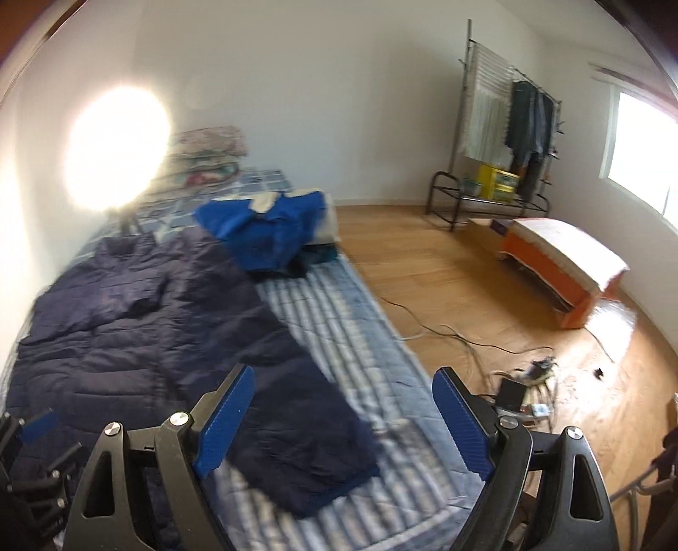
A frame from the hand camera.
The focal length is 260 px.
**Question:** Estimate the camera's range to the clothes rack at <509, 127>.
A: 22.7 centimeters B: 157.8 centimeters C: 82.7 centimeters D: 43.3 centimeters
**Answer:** B

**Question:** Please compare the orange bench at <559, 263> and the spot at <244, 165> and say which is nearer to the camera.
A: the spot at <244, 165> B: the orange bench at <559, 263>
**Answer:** B

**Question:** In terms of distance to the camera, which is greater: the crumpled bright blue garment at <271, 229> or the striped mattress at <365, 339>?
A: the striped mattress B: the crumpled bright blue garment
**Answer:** B

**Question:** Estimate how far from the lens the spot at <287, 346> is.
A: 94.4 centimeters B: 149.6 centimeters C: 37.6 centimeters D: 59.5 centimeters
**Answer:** C

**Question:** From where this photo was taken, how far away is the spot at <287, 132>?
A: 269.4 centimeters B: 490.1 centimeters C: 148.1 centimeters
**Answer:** C

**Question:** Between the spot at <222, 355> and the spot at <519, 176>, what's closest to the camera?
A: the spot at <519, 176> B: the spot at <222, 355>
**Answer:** B

